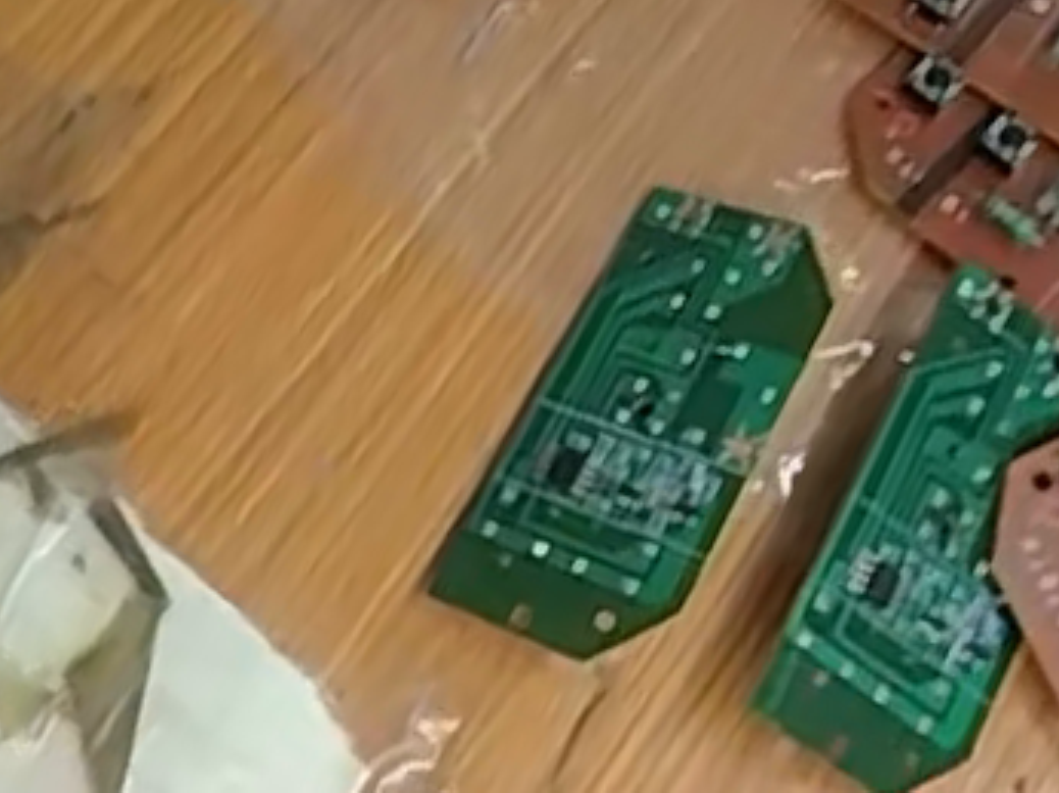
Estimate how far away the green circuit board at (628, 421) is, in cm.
20.9
